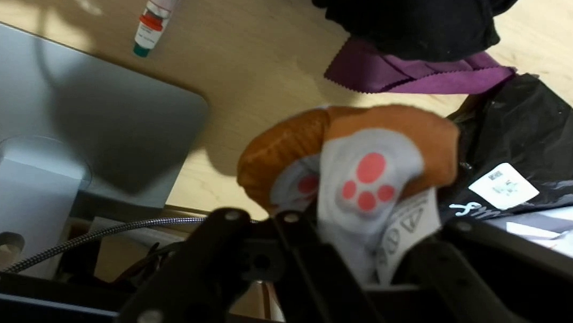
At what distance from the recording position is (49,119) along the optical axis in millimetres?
345

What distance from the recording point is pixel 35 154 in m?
0.364

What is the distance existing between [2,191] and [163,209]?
0.151 meters

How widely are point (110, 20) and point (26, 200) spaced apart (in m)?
0.182

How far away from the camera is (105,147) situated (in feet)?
1.218

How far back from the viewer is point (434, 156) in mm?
127

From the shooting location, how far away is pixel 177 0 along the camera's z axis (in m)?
0.282

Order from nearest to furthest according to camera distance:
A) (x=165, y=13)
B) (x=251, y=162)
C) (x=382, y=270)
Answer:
(x=382, y=270), (x=251, y=162), (x=165, y=13)

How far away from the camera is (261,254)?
0.115 meters

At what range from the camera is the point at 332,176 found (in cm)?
12.9

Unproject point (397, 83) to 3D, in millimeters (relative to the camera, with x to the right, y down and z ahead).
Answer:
(102, -71, 361)

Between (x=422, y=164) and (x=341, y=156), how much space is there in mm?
26

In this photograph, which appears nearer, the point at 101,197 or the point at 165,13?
the point at 165,13

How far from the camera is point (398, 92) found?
14.45 inches

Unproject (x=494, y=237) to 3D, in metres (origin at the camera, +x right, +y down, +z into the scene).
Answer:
(0.061, 0.022, 0.117)

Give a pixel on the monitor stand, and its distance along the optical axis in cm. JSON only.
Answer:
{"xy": [61, 97], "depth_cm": 33.1}

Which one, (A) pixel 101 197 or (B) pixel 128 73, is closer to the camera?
(B) pixel 128 73

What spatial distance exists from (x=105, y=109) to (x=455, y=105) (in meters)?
0.331

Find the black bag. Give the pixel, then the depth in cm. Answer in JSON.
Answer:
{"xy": [534, 129], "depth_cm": 37.9}

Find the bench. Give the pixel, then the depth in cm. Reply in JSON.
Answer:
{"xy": [263, 38], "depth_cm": 32.3}
